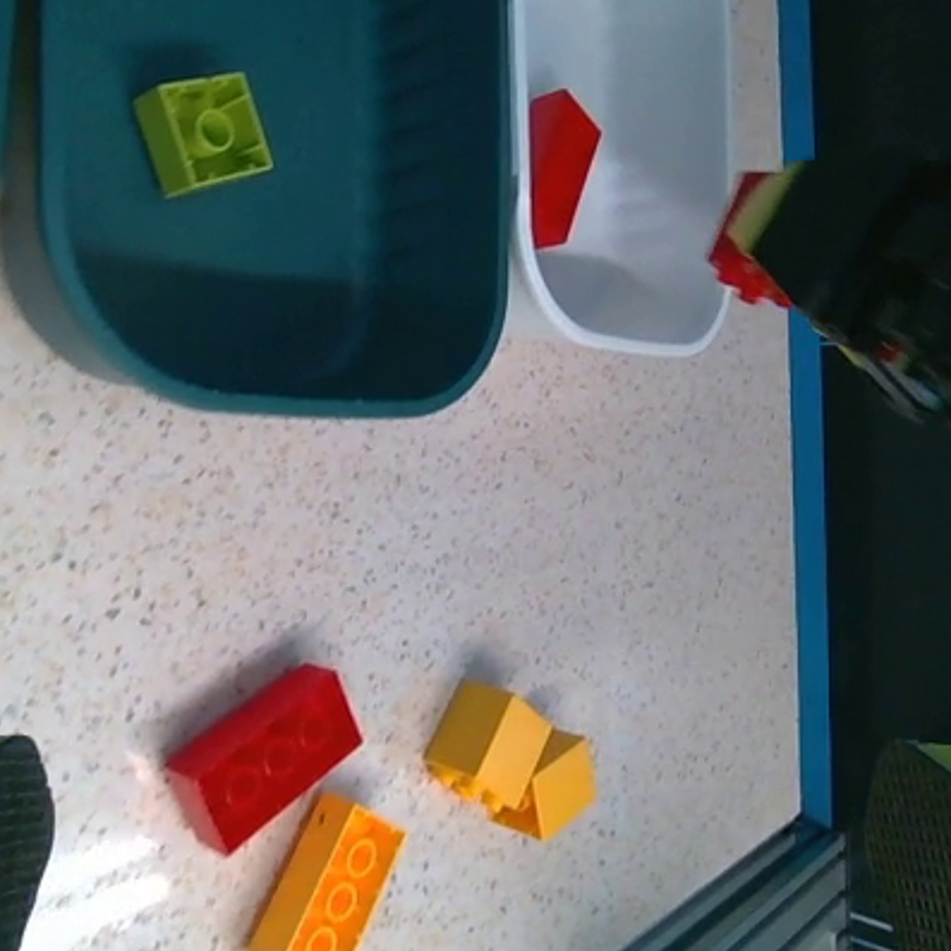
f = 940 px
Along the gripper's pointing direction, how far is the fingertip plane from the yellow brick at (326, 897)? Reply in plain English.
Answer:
The fingertips would draw even with the yellow brick at (326, 897) after a forward move of 15.4 centimetres.
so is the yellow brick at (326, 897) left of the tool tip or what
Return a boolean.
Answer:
true
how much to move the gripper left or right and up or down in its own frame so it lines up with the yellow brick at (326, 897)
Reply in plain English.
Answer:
The alignment correction needed for the yellow brick at (326, 897) in the gripper's frame is 4.6 centimetres left and 22.1 centimetres down.
